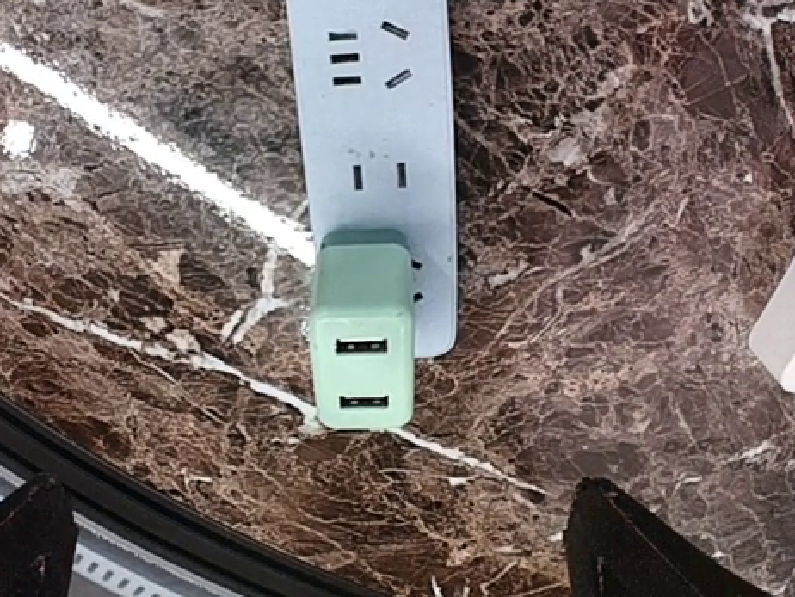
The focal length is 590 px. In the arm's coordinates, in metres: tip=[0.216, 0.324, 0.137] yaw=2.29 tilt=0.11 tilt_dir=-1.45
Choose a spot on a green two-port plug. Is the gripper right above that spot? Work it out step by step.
Green two-port plug: at (362, 296)
Going straight down, the gripper lands at: (343, 353)
Gap right in the image ≈ 0.004 m
Gap up in the image ≈ 0.014 m
Image right, in the arm's axes = (cos(yaw), sin(yaw)) = (cos(2.29), sin(2.29)) = (-0.659, 0.752)
Image up, in the arm's axes = (-sin(yaw), cos(yaw)) = (-0.752, -0.659)
Move = gap right × image right + gap up × image up = 0.004 × (-0.659, 0.752) + 0.014 × (-0.752, -0.659) = (-0.013, -0.006) m
New position = tip + move = (0.216, 0.324) + (-0.013, -0.006) = (0.203, 0.318) m
Length of the move = √((-0.013)² + (-0.006)²) = 0.014 m
Lined up (within 0.02 m)? 0.014 < 0.02, so yes
